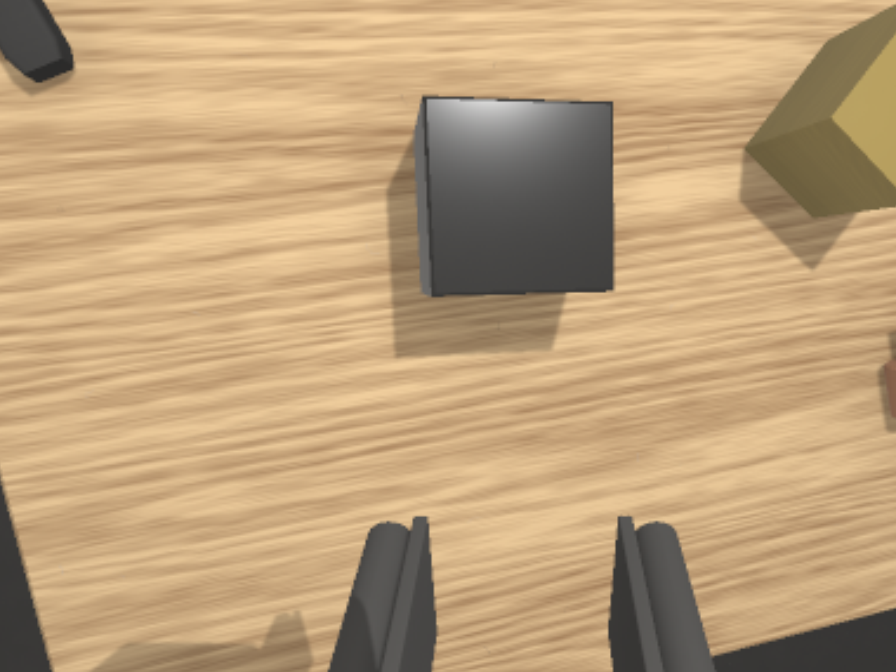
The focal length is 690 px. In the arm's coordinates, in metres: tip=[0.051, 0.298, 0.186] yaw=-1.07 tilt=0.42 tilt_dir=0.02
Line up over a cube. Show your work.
Cube: pixel (515, 196)
Spot straight below the gripper: (433, 389)
Error right in the picture ≈ 0.021 m
Error up in the picture ≈ 0.069 m
Picture right, in the arm's axes = (cos(yaw), sin(yaw)) = (cos(-1.07), sin(-1.07)) = (0.480, -0.877)
Picture up, in the arm's axes = (-sin(yaw), cos(yaw)) = (0.877, 0.480)
Move = error right × picture right + error up × picture up = 0.021 × (0.480, -0.877) + 0.069 × (0.877, 0.480) = (0.071, 0.015) m
Goal = tip + move = (0.051, 0.298) + (0.071, 0.015) = (0.122, 0.313) m
Distance to move = √(0.071² + 0.015²) = 0.073 m
Lined up to begin with (within 0.02 m)? 0.073 ≥ 0.02, so no
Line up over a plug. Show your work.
Plug: pixel (10, 8)
Spot straight below the gripper: (433, 389)
Error right in the picture ≈ -0.130 m
Error up in the picture ≈ 0.126 m
Picture right, in the arm's axes = (cos(yaw), sin(yaw)) = (cos(-1.07), sin(-1.07)) = (0.480, -0.877)
Picture up, in the arm's axes = (-sin(yaw), cos(yaw)) = (0.877, 0.480)
Move = error right × picture right + error up × picture up = -0.130 × (0.480, -0.877) + 0.126 × (0.877, 0.480) = (0.048, 0.174) m
Goal = tip + move = (0.051, 0.298) + (0.048, 0.174) = (0.099, 0.472) m
Distance to move = √(0.048² + 0.174²) = 0.180 m
Lined up to begin with (within 0.02 m)? 0.180 ≥ 0.02, so no
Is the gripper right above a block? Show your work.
Block: pixel (880, 109)
Spot straight below the gripper: (433, 389)
Error right in the picture ≈ 0.148 m
Error up in the picture ≈ 0.102 m
Picture right, in the arm's axes = (cos(yaw), sin(yaw)) = (cos(-1.07), sin(-1.07)) = (0.480, -0.877)
Picture up, in the arm's axes = (-sin(yaw), cos(yaw)) = (0.877, 0.480)
Move = error right × picture right + error up × picture up = 0.148 × (0.480, -0.877) + 0.102 × (0.877, 0.480) = (0.160, -0.081) m
Goal = tip + move = (0.051, 0.298) + (0.160, -0.081) = (0.211, 0.217) m
Distance to move = √(0.160² + (-0.081)²) = 0.179 m
Lined up (within 0.02 m)? 0.179 ≥ 0.02, so no
